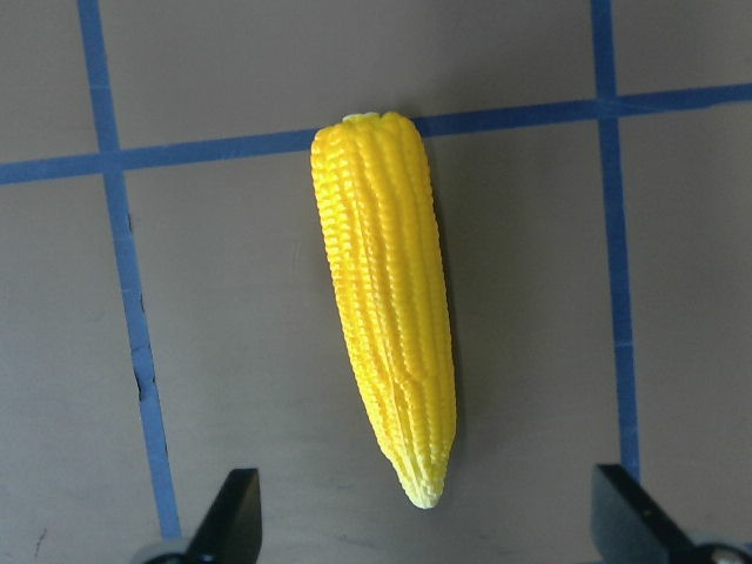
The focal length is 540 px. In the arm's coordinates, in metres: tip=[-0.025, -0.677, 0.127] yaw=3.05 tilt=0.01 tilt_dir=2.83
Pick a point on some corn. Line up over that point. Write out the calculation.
Corn: at (369, 163)
Spot straight below the gripper: (407, 399)
Error right in the image ≈ -0.015 m
Error up in the image ≈ 0.100 m
Image right, in the arm's axes = (cos(yaw), sin(yaw)) = (cos(3.05), sin(3.05)) = (-0.996, 0.091)
Image up, in the arm's axes = (-sin(yaw), cos(yaw)) = (-0.091, -0.996)
Move = error right × image right + error up × image up = -0.015 × (-0.996, 0.091) + 0.100 × (-0.091, -0.996) = (0.006, -0.101) m
New position = tip + move = (-0.025, -0.677) + (0.006, -0.101) = (-0.019, -0.778) m
Distance to move = √(0.006² + (-0.101)²) = 0.101 m
Lined up already (within 0.02 m)? 0.101 ≥ 0.02, so no
